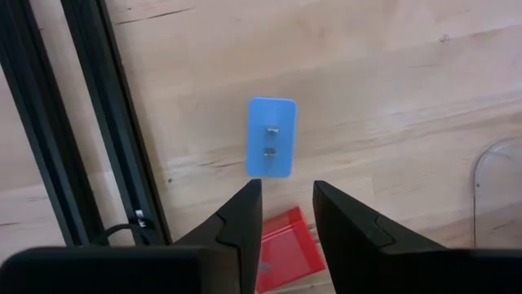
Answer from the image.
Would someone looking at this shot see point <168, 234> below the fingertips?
yes
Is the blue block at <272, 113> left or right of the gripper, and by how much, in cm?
left: 0.5 cm
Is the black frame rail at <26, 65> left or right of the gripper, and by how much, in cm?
left: 18.5 cm
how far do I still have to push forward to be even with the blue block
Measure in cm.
6.0 cm
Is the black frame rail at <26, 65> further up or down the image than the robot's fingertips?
up
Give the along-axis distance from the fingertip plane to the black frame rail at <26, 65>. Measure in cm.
10.5 cm
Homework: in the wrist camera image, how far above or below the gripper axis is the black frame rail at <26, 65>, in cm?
up: 4.8 cm
